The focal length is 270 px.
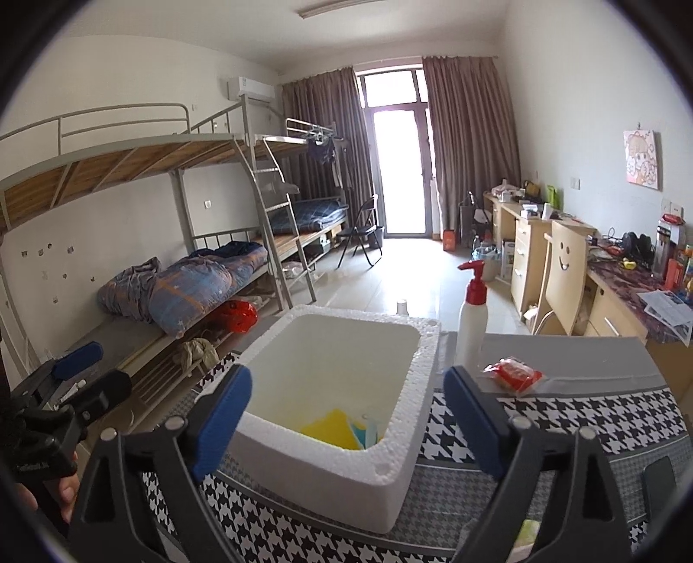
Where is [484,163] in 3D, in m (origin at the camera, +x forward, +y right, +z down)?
(2.905, 1.842, -1.764)

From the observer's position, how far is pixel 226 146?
5.643ft

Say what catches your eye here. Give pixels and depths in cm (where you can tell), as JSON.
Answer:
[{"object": "curtained glass door", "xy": [399, 169]}, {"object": "rolled blue quilt", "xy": [195, 285], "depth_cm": 123.2}, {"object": "white foam box", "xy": [328, 476], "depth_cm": 13.2}, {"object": "white pump bottle", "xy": [471, 323], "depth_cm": 30.0}, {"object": "small red packet", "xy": [513, 373], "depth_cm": 33.7}, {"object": "bench", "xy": [563, 415]}]

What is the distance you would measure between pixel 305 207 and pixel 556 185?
3.141 metres

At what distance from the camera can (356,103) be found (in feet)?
9.962

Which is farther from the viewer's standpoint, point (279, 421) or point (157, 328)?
point (157, 328)

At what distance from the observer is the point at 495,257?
7.162 ft

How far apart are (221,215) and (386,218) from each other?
2.337 m

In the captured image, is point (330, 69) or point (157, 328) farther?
point (330, 69)

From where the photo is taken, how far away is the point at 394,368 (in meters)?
0.274

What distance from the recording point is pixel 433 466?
25.7cm

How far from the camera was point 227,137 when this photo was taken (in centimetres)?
147.1

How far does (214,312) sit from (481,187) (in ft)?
11.340

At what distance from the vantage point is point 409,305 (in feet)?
7.024

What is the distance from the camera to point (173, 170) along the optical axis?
6.443ft

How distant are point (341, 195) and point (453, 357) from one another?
3464 mm

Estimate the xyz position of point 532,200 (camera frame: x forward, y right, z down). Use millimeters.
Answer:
(2129, 1924, -980)

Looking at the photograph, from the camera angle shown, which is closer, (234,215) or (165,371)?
(165,371)
